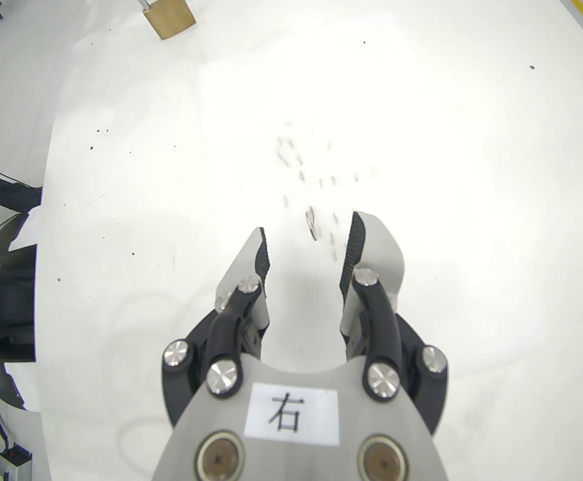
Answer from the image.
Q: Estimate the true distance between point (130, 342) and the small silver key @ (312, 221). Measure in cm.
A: 17 cm
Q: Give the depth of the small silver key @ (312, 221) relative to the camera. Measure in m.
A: 0.16 m
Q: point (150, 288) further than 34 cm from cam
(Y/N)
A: N
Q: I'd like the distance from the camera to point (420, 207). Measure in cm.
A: 15 cm
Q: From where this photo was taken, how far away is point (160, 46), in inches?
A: 9 in
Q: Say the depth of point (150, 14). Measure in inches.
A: 8 in
